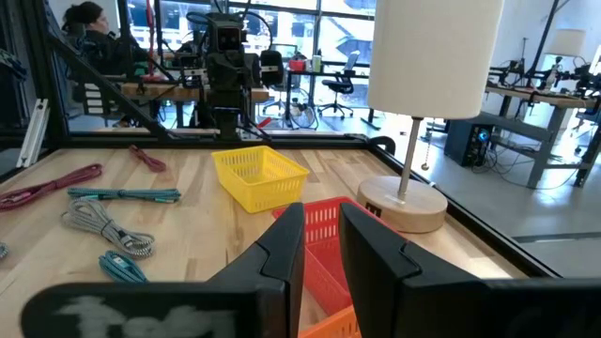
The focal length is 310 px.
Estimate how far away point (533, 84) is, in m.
3.338
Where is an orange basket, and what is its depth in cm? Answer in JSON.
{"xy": [345, 325], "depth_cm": 21.6}
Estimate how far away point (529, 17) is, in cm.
340.6
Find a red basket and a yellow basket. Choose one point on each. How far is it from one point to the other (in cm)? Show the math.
Red basket: pixel (326, 284), depth ~ 27.7 cm
Yellow basket: pixel (269, 181), depth ~ 46.7 cm
Difference across the image ~ 11.0 cm
Depth difference = 46.7 - 27.7 = 19.0 cm
Total distance = sqrt(difference across the image**2 + depth difference**2) = sqrt(11.0**2 + 19.0**2) = 22.0 cm
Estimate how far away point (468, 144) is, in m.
3.360
